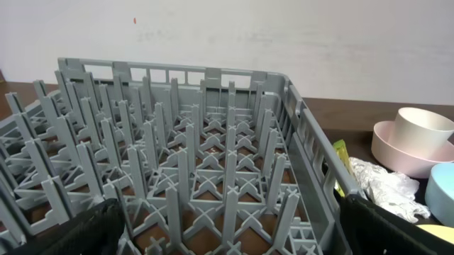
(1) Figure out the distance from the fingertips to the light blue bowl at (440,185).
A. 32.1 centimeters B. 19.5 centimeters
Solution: A
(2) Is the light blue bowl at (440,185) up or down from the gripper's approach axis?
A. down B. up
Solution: A
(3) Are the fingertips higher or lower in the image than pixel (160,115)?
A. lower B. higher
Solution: A
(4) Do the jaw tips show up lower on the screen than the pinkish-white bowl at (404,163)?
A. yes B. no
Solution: A
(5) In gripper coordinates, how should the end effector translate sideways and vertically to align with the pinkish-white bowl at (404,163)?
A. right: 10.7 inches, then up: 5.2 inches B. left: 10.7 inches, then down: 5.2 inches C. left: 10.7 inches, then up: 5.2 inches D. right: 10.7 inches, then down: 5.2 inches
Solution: D
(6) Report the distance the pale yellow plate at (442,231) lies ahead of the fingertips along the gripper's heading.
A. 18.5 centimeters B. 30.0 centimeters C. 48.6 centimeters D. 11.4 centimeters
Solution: D
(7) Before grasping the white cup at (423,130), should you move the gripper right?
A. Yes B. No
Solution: A
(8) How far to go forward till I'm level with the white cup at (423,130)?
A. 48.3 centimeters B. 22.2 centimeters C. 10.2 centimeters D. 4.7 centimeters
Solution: B
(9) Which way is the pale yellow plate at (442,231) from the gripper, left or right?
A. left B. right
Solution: B
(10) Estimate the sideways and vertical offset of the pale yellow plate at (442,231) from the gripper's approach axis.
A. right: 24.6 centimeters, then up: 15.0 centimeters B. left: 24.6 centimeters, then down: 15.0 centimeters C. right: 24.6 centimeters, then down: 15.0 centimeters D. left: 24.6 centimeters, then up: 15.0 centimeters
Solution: C
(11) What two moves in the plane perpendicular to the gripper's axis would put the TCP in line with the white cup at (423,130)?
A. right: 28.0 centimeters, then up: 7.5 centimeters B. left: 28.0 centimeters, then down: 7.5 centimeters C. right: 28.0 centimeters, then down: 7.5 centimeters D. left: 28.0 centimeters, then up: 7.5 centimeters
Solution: C
